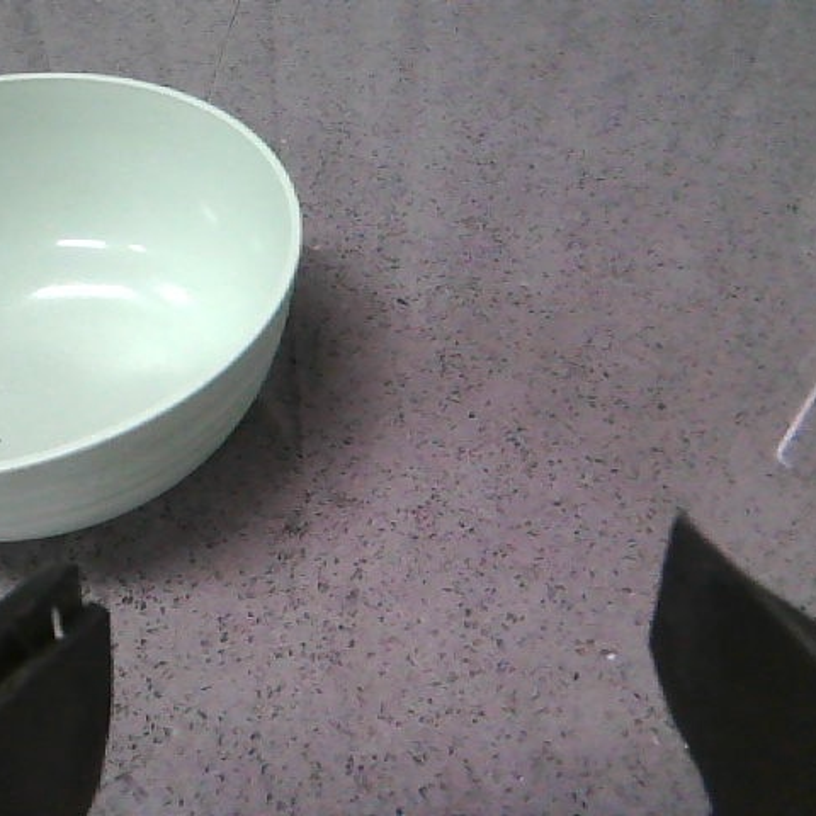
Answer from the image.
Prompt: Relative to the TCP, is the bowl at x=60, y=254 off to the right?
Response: No.

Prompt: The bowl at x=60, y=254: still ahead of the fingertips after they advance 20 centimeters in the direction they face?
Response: Yes.

